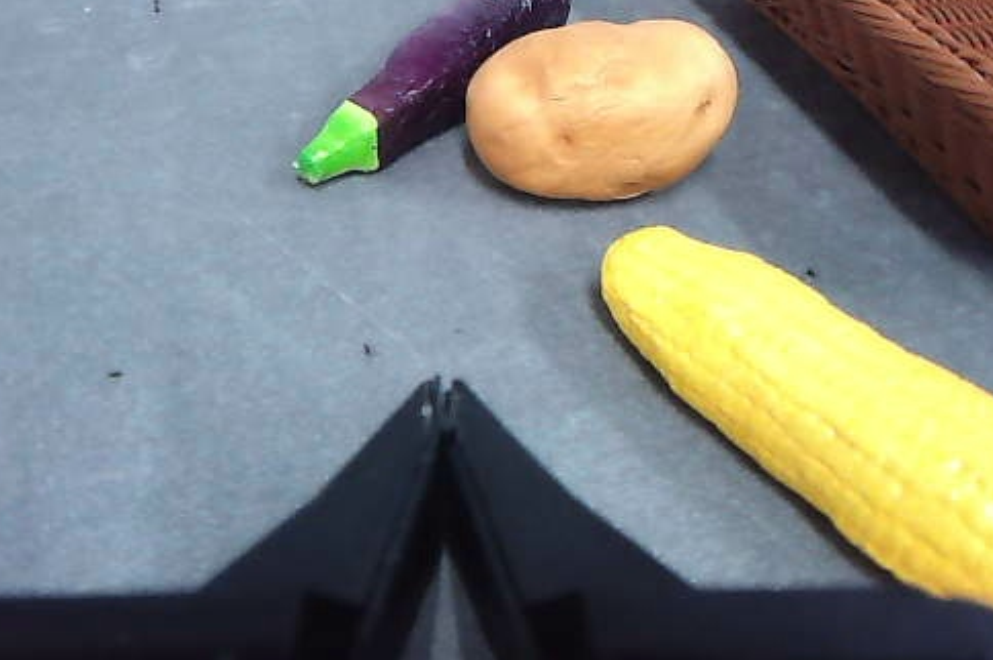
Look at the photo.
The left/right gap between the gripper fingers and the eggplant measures 12 mm to the left.
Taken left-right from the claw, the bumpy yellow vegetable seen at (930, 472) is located 104 mm to the right.
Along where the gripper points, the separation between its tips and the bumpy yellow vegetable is 53 mm.
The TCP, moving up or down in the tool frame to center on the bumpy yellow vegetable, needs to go 48 mm down.
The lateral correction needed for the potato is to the right.
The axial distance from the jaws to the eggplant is 225 mm.
